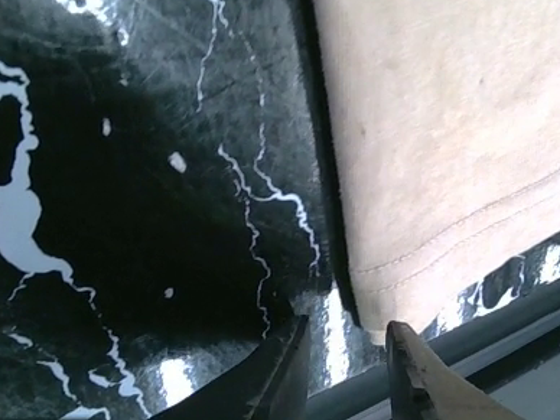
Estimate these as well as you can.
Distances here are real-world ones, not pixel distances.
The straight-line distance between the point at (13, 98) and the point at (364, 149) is 6.9 cm.
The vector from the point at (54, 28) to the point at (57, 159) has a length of 2.2 cm.
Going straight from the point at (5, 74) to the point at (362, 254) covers 8.5 cm.
